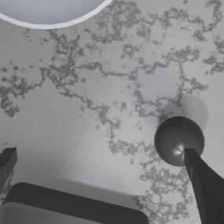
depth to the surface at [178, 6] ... 0.266 m
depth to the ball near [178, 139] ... 0.265 m
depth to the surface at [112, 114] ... 0.300 m
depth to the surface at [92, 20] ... 0.273 m
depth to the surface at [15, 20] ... 0.235 m
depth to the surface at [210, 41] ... 0.275 m
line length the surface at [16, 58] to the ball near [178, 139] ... 0.144 m
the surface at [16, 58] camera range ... 0.287 m
